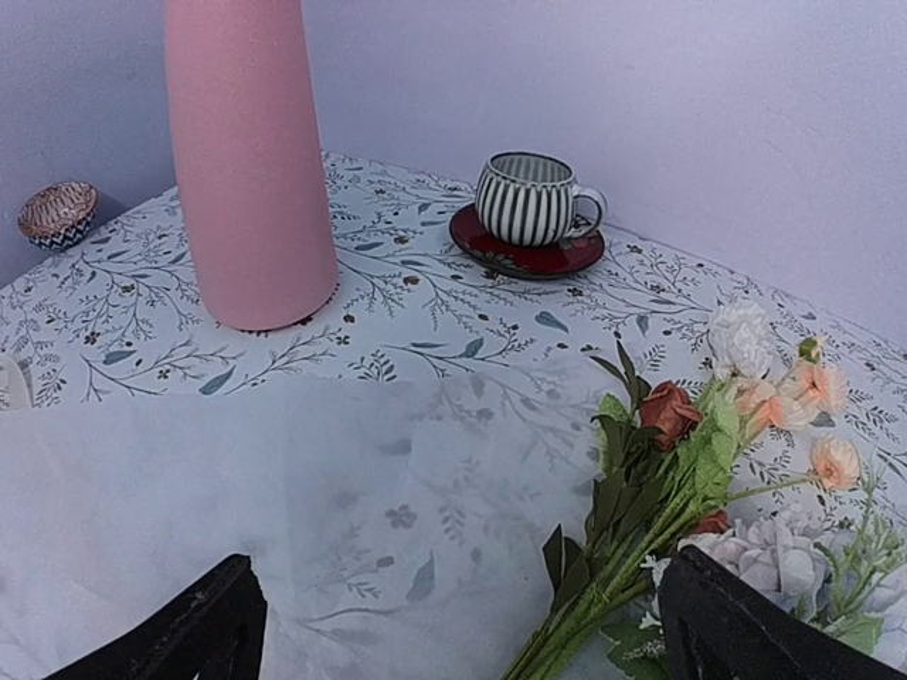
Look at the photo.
If the box drawn around the pink vase is expanded until it covers the grey striped mug too, which vertical edge of the box stays where it was, the right or left one?
left

If an ultrasonic sensor beside the lens pinged both, which echo would return first: the grey striped mug or the pink vase?
the pink vase

With the gripper at the image centre, which of its sides is less likely to bump the pink vase, left or right?
right

In a re-render with exponential distance fog, which would show stronger contrast, the grey striped mug or the pink vase?
the pink vase

